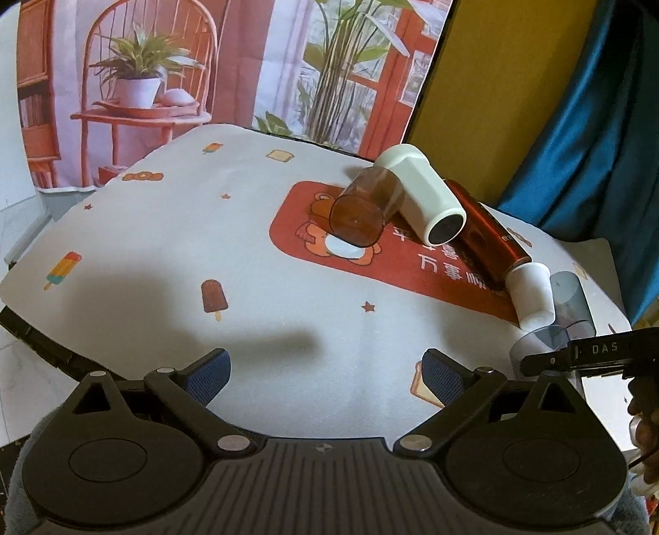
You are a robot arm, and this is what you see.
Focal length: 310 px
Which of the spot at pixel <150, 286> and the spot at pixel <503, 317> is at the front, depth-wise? The spot at pixel <150, 286> sits closer.
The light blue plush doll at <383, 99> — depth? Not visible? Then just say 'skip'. skip
